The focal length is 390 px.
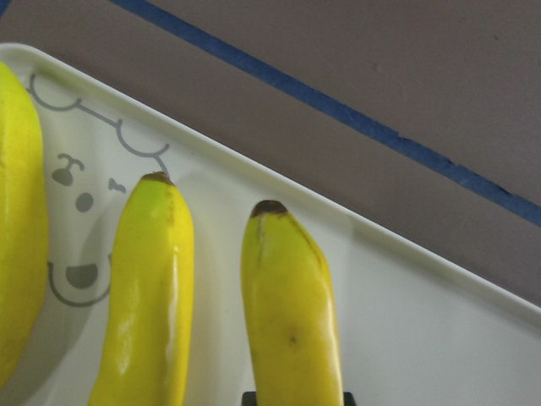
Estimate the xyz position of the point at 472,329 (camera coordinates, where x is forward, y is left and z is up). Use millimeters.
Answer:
(213, -109, -67)

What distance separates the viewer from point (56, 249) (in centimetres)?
20.9

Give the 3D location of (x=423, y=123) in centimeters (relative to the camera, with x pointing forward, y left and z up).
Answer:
(22.3, -8.6, 4.7)

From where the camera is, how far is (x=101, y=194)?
212 millimetres

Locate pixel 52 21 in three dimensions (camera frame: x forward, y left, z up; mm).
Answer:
(220, 123, 103)

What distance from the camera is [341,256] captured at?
0.702 ft

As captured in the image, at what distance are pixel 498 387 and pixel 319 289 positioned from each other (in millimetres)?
138

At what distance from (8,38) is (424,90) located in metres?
0.236

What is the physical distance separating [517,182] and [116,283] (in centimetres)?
21.8

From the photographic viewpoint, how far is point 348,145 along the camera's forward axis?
0.221 m

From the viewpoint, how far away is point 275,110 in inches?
8.69

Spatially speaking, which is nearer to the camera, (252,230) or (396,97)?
(252,230)

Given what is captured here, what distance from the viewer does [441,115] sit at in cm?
22.4

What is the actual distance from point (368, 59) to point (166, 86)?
115mm

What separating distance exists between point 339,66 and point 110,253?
0.536ft

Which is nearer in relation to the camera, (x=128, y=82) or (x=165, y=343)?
(x=165, y=343)

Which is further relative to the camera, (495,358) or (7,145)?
(495,358)

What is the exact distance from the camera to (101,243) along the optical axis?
0.210 metres

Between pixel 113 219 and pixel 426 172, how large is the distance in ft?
0.571

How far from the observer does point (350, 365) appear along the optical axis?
0.210 meters

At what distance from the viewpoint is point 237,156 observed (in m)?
0.212
